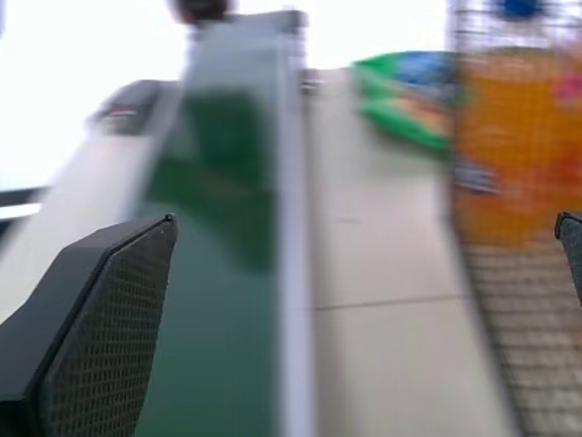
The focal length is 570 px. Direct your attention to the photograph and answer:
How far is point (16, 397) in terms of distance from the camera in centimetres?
5.8

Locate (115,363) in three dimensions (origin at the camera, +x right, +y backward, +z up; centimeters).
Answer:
(-2.3, -7.6, -1.9)

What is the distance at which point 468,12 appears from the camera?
296mm

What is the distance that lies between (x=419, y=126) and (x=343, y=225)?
4.55 inches

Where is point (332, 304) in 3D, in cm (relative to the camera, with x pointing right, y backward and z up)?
(2.4, -32.9, -4.9)

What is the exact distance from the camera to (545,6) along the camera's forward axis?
278 millimetres

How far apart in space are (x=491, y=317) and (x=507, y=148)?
3.73 inches

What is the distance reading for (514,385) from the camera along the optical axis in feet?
0.91

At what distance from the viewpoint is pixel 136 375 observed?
0.276 feet

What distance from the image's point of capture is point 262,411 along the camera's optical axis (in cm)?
19.4

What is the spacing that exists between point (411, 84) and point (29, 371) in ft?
1.70

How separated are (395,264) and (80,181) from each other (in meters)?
0.29

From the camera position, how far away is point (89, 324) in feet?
0.23

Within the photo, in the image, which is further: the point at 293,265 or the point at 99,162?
the point at 99,162

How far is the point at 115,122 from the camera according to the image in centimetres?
55.9

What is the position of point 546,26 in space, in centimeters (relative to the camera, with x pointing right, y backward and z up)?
(13.4, -28.5, 10.0)

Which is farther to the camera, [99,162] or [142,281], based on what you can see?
[99,162]

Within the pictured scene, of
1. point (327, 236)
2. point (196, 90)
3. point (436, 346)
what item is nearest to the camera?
point (436, 346)

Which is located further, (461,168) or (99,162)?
(99,162)

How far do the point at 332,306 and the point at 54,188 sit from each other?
0.948ft

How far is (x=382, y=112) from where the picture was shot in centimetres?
44.9

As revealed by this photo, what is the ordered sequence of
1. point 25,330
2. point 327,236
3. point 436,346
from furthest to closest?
point 327,236 > point 436,346 > point 25,330

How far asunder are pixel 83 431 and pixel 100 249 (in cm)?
2.4
